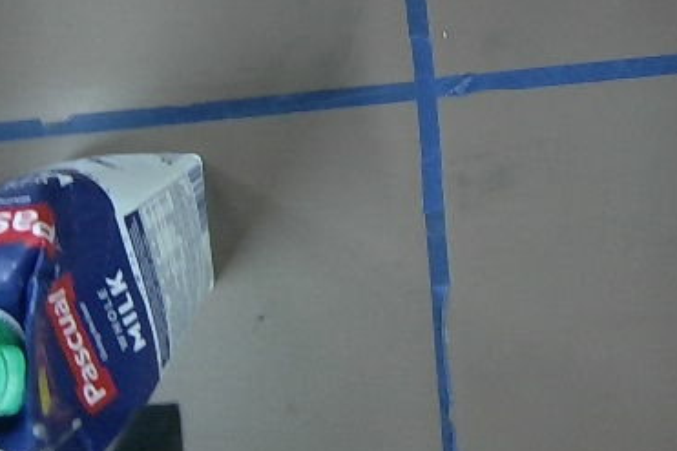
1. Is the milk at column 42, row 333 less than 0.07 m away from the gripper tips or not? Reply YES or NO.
NO
